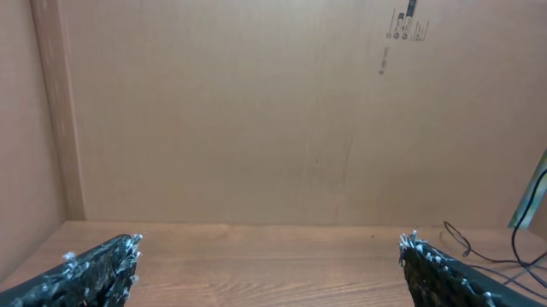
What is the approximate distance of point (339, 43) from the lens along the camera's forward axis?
75.9 centimetres

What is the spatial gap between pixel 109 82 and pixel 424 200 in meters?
1.047

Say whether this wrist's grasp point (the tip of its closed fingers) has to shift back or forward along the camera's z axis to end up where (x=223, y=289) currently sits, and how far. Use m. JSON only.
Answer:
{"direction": "forward", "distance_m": 0.567}

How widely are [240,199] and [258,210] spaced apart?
7.2 cm

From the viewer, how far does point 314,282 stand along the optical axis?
705mm

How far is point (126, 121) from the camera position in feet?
2.558

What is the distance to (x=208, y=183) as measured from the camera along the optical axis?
866 mm

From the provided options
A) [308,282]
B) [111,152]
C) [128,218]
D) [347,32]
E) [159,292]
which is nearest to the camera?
[159,292]

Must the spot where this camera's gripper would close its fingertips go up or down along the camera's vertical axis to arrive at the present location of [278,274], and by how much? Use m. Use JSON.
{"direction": "down", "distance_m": 0.281}

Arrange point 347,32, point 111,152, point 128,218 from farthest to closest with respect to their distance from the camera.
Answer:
1. point 128,218
2. point 111,152
3. point 347,32

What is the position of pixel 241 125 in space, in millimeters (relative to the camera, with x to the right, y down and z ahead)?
(-97, -82, 812)

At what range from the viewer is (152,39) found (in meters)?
0.715

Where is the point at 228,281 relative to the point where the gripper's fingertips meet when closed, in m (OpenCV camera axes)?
(-0.113, 0.284, 0.590)

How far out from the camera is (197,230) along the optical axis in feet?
2.840

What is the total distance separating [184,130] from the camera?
80.2 cm

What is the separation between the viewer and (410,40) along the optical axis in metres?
0.771

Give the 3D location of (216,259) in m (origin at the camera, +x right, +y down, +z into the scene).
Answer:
(-0.158, 0.288, 0.752)

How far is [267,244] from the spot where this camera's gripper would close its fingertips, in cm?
77.3

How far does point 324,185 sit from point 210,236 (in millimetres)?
390

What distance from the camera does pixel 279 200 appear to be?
908 millimetres

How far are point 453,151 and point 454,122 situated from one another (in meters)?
0.100

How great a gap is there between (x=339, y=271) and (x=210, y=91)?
1.989 feet

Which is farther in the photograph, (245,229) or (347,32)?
(245,229)

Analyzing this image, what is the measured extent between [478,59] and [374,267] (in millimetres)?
671

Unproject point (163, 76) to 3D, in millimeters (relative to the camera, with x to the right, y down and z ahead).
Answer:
(-300, -210, 748)

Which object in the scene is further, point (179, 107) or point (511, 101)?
point (511, 101)
